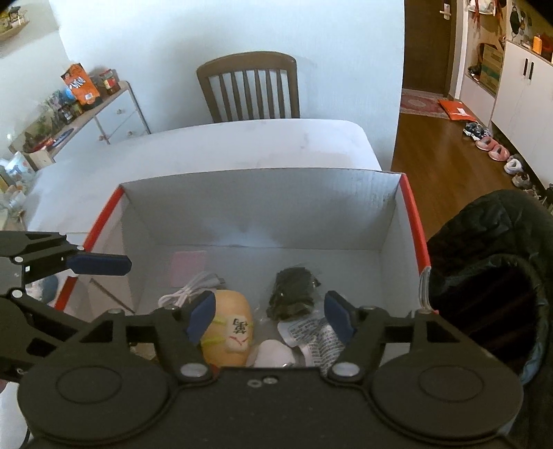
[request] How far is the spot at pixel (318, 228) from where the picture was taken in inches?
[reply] 10.2 in
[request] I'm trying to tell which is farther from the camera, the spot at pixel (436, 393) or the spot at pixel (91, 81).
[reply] the spot at pixel (91, 81)
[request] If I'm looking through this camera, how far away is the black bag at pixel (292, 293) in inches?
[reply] 9.1 in
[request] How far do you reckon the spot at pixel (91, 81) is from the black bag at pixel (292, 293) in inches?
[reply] 50.6 in
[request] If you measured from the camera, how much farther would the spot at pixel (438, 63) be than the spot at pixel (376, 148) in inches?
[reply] 23.5 in
